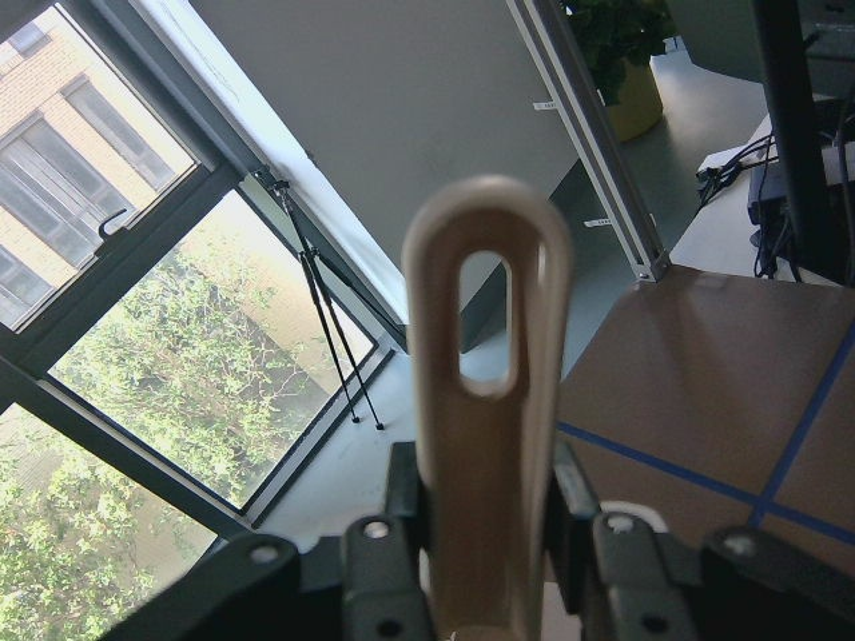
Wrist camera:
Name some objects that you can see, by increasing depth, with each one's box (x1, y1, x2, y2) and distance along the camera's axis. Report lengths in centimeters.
1. black monitor: [669, 0, 855, 284]; 55.4 cm
2. black cable: [753, 135, 787, 279]; 73.0 cm
3. black cable: [755, 218, 792, 279]; 73.1 cm
4. black cable: [695, 134, 772, 215]; 88.6 cm

